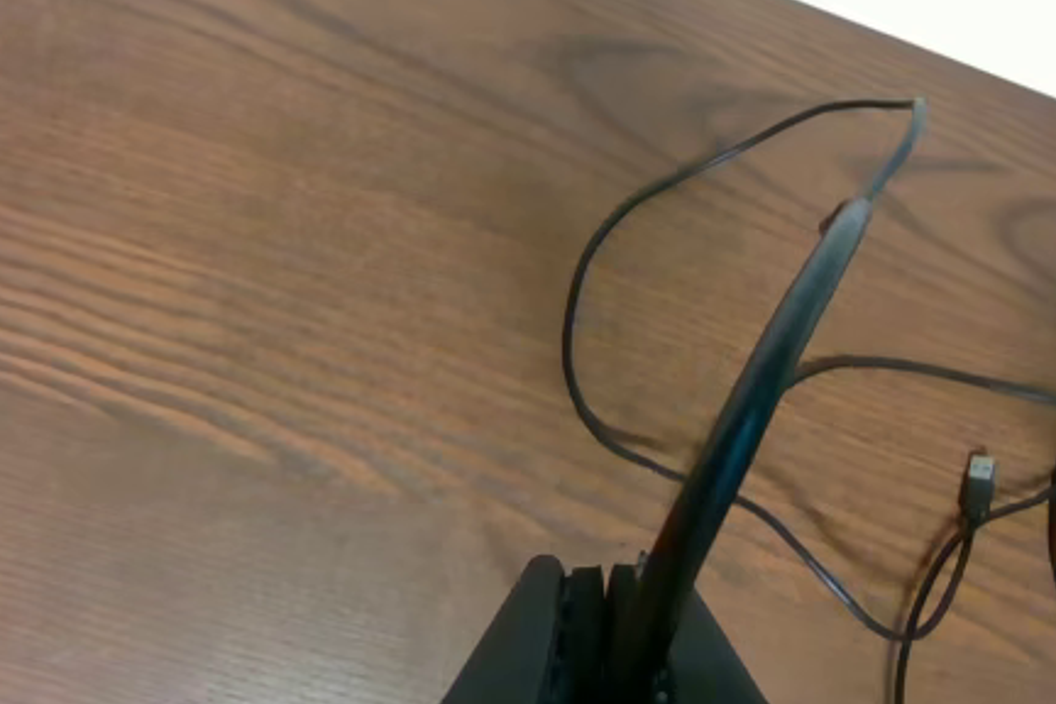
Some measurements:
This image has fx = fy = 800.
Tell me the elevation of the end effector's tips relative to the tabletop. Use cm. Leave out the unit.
29.9
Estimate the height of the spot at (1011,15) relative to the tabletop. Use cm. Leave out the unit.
4.8
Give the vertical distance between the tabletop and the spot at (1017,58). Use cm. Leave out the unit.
1.8
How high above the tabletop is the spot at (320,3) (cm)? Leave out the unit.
0.0
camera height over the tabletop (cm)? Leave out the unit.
39.8
